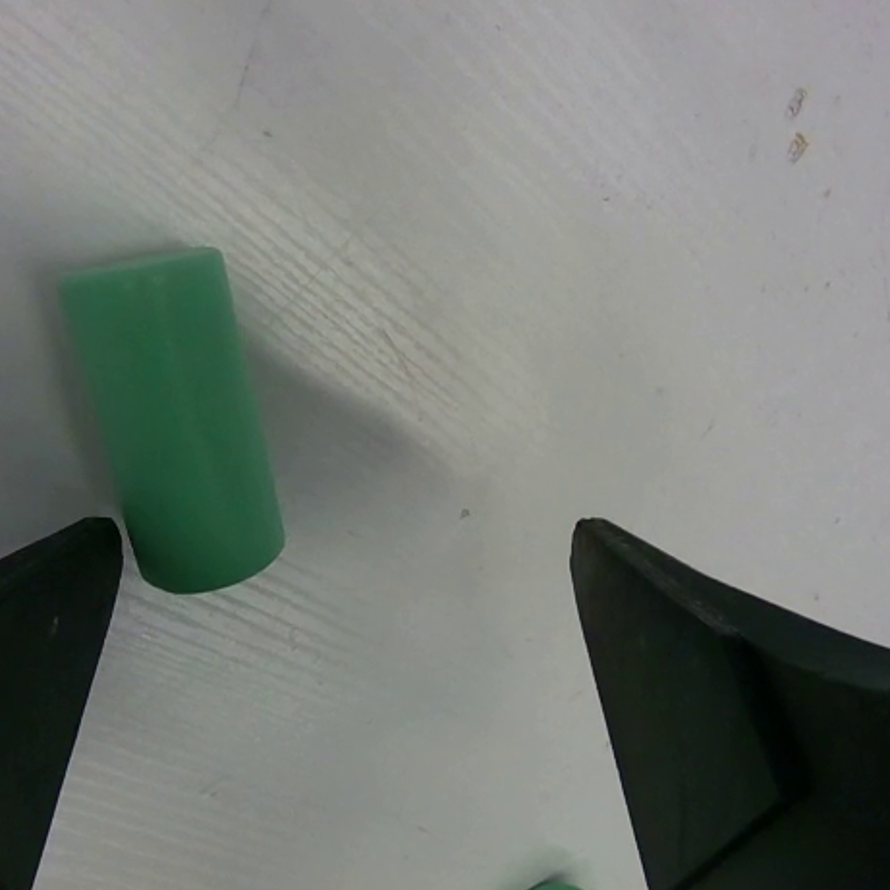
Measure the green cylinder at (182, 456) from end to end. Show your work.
Physical size ≈ 6.0 cm
Edges: (138, 261), (213, 587)
Apparent size = √((213 − 138)² + (587 − 261)²) = 335 px
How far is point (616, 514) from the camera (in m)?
0.21
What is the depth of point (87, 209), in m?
0.14
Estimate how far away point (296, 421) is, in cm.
16.3
